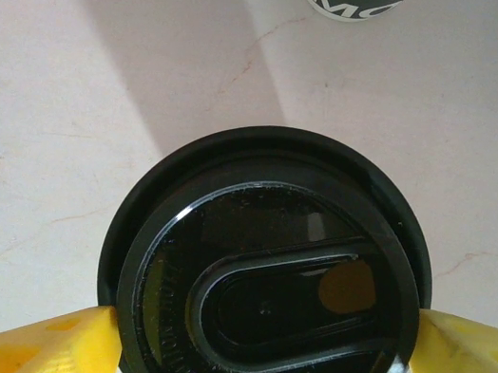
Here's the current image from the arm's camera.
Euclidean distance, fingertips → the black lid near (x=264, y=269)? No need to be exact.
Roughly 2 cm.
